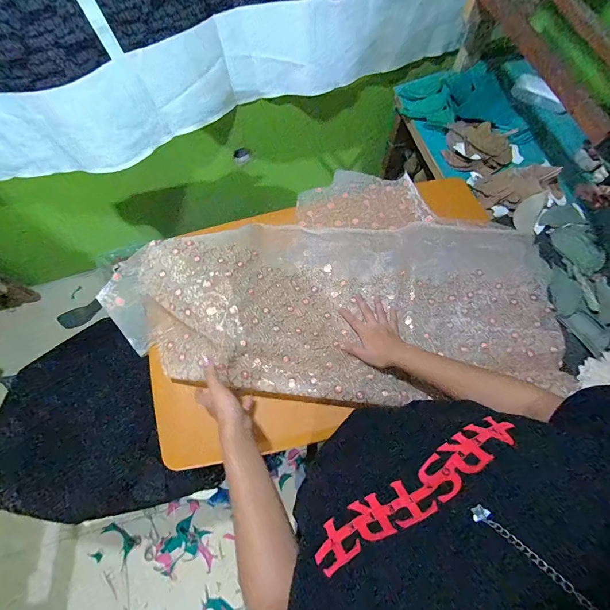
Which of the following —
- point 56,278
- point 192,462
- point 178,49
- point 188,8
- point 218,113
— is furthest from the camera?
point 56,278

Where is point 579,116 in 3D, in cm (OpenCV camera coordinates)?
(53.3, -36.6, 63.4)

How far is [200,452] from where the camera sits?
59.6 centimetres

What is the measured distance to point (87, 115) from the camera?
2.475 feet

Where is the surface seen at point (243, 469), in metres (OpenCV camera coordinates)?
(-0.078, 0.209, 0.415)

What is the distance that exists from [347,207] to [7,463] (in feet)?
3.048

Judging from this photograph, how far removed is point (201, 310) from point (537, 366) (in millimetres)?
591

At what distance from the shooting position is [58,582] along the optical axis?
1.119 m

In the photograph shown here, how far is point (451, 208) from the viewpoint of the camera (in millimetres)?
763

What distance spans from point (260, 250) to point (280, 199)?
2.724 feet

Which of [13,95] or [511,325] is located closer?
[511,325]

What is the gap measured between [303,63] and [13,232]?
1174 mm

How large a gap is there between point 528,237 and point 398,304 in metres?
0.354

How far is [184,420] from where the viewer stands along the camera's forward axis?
60.8 cm

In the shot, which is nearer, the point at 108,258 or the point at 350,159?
the point at 350,159

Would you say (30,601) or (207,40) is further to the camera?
(30,601)

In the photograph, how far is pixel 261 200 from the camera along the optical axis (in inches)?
55.89

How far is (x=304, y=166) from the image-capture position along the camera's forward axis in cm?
132.2

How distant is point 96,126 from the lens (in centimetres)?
78.3

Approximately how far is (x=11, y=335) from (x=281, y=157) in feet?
4.482

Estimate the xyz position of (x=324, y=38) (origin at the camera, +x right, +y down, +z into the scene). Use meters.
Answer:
(0.051, -0.683, 0.836)

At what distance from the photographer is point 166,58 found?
2.485 feet

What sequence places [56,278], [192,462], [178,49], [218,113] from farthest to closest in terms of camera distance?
1. [56,278]
2. [218,113]
3. [178,49]
4. [192,462]
